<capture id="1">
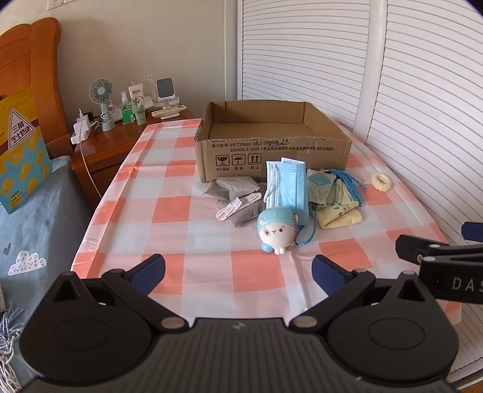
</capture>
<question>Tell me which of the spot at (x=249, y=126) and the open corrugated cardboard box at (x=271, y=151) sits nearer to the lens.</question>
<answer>the open corrugated cardboard box at (x=271, y=151)</answer>
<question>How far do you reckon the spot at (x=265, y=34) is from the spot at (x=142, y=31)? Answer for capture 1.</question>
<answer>542 millimeters</answer>
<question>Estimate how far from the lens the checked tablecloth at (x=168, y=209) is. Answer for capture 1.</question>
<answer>330 millimeters</answer>
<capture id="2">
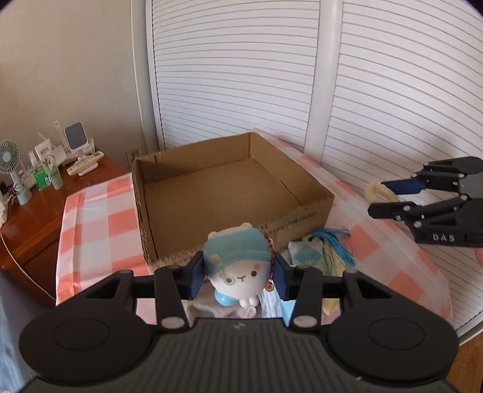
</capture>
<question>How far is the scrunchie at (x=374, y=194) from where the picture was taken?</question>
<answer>222 millimeters</answer>
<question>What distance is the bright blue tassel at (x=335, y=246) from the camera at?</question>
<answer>299 millimeters</answer>
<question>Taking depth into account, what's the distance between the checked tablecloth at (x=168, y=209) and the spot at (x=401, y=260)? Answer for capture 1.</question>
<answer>343 millimeters</answer>
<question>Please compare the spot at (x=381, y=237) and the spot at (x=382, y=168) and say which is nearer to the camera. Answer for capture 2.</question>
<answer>the spot at (x=381, y=237)</answer>
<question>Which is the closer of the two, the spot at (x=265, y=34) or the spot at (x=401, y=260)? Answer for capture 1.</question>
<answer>the spot at (x=401, y=260)</answer>
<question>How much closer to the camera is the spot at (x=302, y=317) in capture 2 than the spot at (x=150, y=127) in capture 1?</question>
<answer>523 millimeters</answer>
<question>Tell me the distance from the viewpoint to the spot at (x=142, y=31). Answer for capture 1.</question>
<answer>711 millimeters</answer>
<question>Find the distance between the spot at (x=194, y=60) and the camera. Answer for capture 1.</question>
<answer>923 millimeters</answer>
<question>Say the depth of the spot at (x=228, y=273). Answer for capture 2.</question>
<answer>126 millimeters</answer>
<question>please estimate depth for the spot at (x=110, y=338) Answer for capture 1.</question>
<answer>47 millimeters</answer>
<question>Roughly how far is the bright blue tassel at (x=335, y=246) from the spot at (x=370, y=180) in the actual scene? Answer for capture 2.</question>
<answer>275 millimeters</answer>
